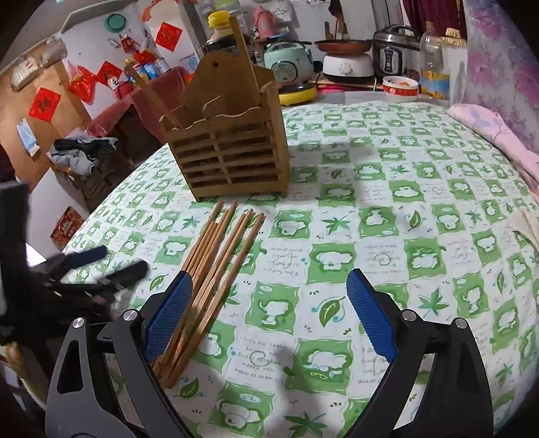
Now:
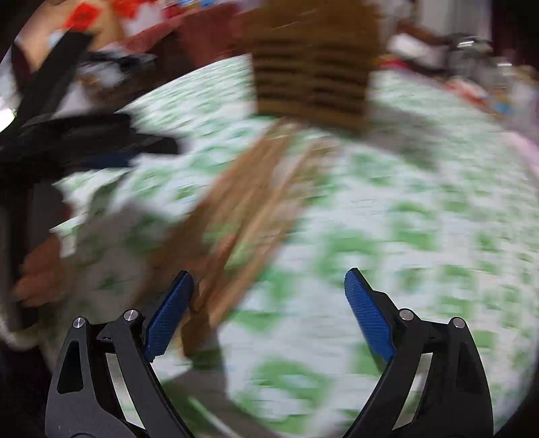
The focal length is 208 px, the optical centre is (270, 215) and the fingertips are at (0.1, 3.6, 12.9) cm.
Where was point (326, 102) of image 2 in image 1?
[247, 176]
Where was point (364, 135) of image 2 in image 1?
[285, 193]
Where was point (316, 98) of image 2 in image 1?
[237, 175]
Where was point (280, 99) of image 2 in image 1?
[211, 184]
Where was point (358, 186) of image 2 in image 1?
[280, 244]
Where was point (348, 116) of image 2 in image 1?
[267, 182]
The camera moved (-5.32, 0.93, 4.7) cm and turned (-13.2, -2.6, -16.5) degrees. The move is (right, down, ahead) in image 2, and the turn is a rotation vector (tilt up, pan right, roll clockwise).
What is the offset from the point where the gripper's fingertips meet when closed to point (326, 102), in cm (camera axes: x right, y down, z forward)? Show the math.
Match in image 1: (247, 176)
Lens distortion: too large to triangulate
Depth ≈ 18.8 cm
Right of the camera ≈ 5.9 cm
Down from the camera ≈ -11.8 cm
From the fingertips = (right, down, depth) − fingertips = (5.9, -11.8, 18.8) − (0.1, 3.6, 12.9) = (5.8, -15.4, 5.9) cm
Would closing now pinch that exact spot? no
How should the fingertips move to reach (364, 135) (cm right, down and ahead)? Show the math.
Match in image 1: (285, 193)
Lens distortion: too large to triangulate
Depth ≈ 19.5 cm
Right of the camera ≈ 10.1 cm
Down from the camera ≈ -8.6 cm
From the fingertips = (right, down, depth) − fingertips = (10.1, -8.6, 19.5) − (0.1, 3.6, 12.9) = (10.0, -12.2, 6.6) cm
Would closing now pinch that exact spot? no
